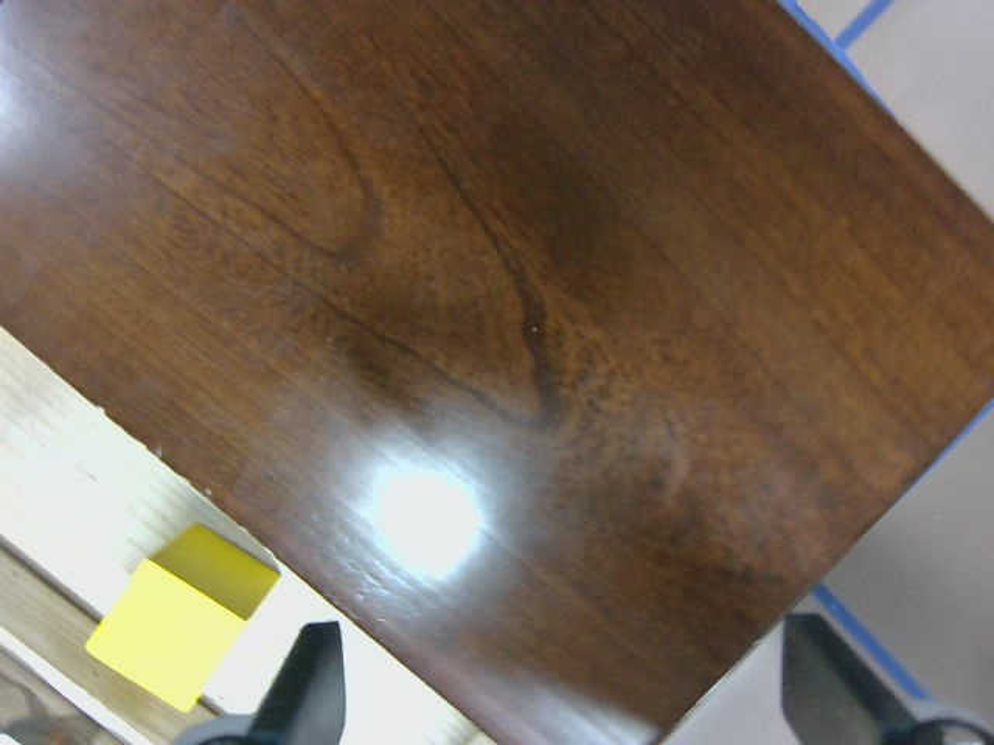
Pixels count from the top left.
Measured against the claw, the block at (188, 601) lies left.
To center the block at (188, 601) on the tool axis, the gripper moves 14.1 cm left and 5.0 cm down.
